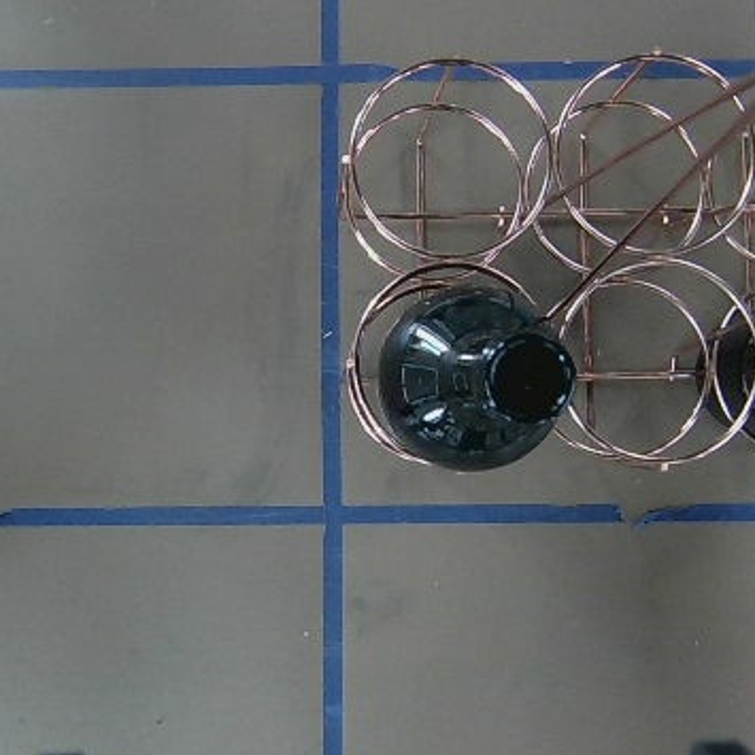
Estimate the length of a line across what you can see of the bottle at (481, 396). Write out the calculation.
Real size ≈ 7.0 cm
Edge pixels: (411, 307), (526, 452)
Apparent size = √((526 - 411)² + (452 - 307)²) = 185 px
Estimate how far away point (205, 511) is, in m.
0.529
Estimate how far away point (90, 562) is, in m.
0.530
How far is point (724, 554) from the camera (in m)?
0.523
